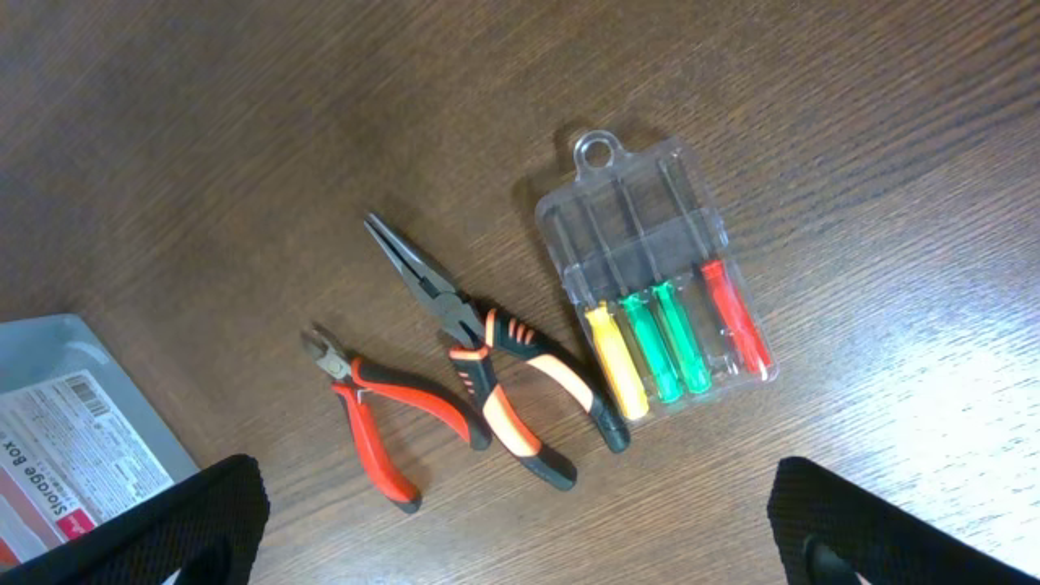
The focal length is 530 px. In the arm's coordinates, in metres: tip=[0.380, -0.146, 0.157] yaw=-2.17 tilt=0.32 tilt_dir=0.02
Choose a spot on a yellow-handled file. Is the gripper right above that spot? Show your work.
Yellow-handled file: at (611, 350)
Spot straight below the gripper: (578, 311)
Error right in the picture ≈ 0.016 m
Error up in the picture ≈ -0.016 m
Picture right, in the arm's axes = (cos(yaw), sin(yaw)) = (cos(-2.17), sin(-2.17)) = (-0.564, -0.826)
Picture up, in the arm's axes = (-sin(yaw), cos(yaw)) = (0.826, -0.564)
Move = error right × picture right + error up × picture up = 0.016 × (-0.564, -0.826) + (-0.016) × (0.826, -0.564) = (-0.022, -0.004) m
New position = tip + move = (0.380, -0.146) + (-0.022, -0.004) = (0.358, -0.150) m
Length of the move = √((-0.022)² + (-0.004)²) = 0.022 m
Lined up (within 0.02 m)? 0.022 ≥ 0.02, so no
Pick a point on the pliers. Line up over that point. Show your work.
Pliers: at (485, 332)
Spot straight below the gripper: (578, 311)
Error right in the picture ≈ -0.045 m
Error up in the picture ≈ -0.012 m
Picture right, in the arm's axes = (cos(yaw), sin(yaw)) = (cos(-2.17), sin(-2.17)) = (-0.564, -0.826)
Picture up, in the arm's axes = (-sin(yaw), cos(yaw)) = (0.826, -0.564)
Move = error right × picture right + error up × picture up = -0.045 × (-0.564, -0.826) + (-0.012) × (0.826, -0.564) = (0.015, 0.044) m
New position = tip + move = (0.380, -0.146) + (0.015, 0.044) = (0.395, -0.102) m
Length of the move = √(0.015² + 0.044²) = 0.046 m
Lined up to begin with (within 0.02 m)? 0.046 ≥ 0.02, so no
